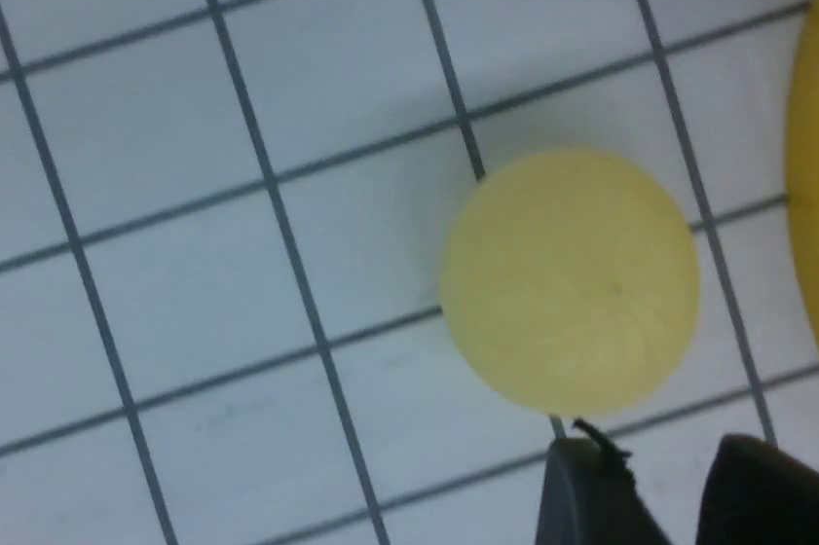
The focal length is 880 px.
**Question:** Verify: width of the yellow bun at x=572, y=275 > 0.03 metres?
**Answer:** yep

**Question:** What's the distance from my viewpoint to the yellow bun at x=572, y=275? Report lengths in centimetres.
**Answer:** ~18.2 centimetres

